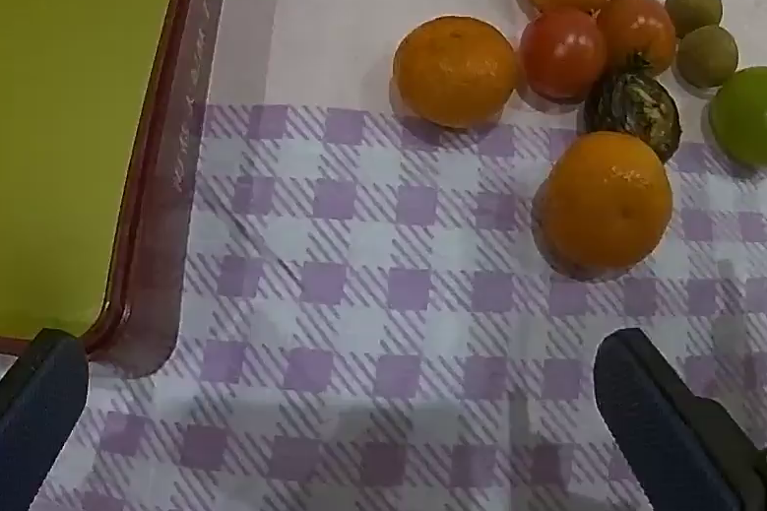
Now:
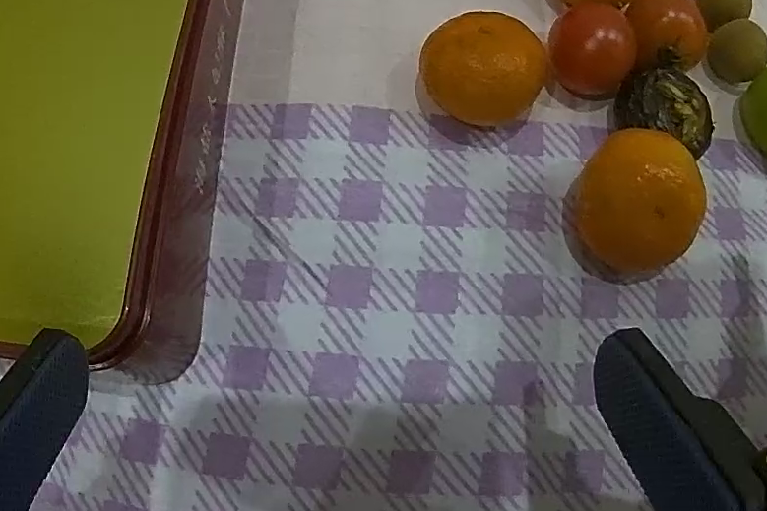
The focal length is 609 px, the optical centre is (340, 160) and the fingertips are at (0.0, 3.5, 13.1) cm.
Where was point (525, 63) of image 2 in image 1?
[496, 67]
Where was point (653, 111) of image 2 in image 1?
[621, 115]
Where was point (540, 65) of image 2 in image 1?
[510, 69]
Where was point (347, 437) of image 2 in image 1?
[321, 430]
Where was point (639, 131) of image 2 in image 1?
[607, 134]
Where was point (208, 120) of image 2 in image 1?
[186, 119]
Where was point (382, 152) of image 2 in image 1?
[356, 152]
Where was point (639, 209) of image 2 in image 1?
[607, 210]
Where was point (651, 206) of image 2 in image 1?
[618, 206]
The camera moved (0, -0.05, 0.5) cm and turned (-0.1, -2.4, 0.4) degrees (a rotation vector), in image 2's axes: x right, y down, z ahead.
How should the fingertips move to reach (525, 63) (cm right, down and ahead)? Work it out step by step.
In image 1: (496, 67)
Lens distortion: small
Without the rotation = (496, 67) rotated by (0.1, 2.4, -0.4) degrees = (523, 64)
Parallax in x = 523 - 525 = -2 px, too small to triangulate
Depth ~ 17.2 cm
Right of the camera ~ 5.4 cm
Down from the camera ~ -2.8 cm
From the fingertips = (right, down, depth) - fingertips = (5.4, -2.8, 17.2) - (0.0, 3.5, 13.1) = (5.4, -6.3, 4.1) cm
Between the fingers? no
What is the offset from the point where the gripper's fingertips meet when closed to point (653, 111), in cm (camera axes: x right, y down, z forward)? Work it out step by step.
In image 1: (621, 115)
Lens distortion: too large to triangulate
Depth ~ 17.3 cm
Right of the camera ~ 9.8 cm
Down from the camera ~ -1.5 cm
From the fingertips = (right, down, depth) - fingertips = (9.8, -1.5, 17.3) - (0.0, 3.5, 13.1) = (9.8, -5.0, 4.2) cm
Between the fingers? no
